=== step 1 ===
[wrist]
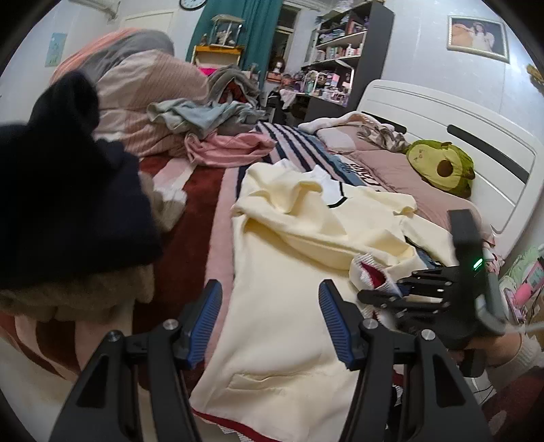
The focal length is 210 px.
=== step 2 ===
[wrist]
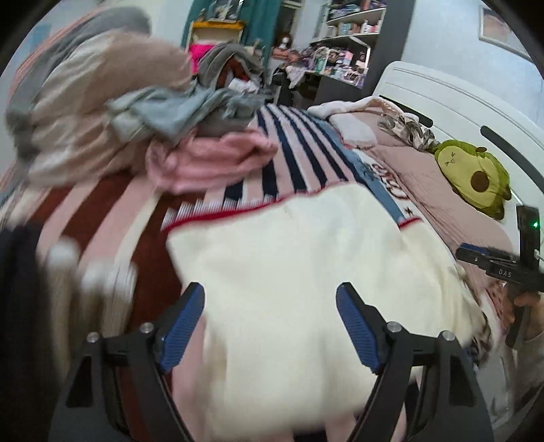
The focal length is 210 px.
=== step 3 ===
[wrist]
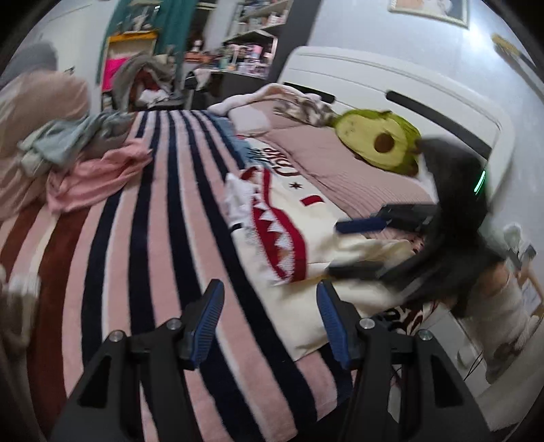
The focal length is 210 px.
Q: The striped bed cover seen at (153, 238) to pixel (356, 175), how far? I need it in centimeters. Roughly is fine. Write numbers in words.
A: Fifty-four centimetres
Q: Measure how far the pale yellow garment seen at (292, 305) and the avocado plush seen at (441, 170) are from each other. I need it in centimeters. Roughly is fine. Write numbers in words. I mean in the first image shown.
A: Eighty-nine centimetres
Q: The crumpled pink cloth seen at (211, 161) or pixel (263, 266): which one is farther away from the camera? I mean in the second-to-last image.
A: The crumpled pink cloth seen at (211, 161)
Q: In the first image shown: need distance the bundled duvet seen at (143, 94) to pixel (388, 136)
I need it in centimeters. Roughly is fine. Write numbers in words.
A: One hundred six centimetres
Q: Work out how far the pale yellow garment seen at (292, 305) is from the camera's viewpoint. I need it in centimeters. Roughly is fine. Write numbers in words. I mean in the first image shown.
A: Twenty-two centimetres
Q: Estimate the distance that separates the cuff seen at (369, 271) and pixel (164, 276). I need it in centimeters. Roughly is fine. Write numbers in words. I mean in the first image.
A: Twenty-four centimetres
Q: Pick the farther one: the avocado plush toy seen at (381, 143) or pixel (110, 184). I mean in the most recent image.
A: The avocado plush toy seen at (381, 143)
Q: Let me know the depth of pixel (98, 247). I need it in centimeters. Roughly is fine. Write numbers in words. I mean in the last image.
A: Twenty-four centimetres
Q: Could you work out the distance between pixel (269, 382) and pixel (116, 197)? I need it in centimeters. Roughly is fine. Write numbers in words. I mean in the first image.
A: Twenty centimetres
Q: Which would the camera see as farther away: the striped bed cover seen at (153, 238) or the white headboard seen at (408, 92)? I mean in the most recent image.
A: The white headboard
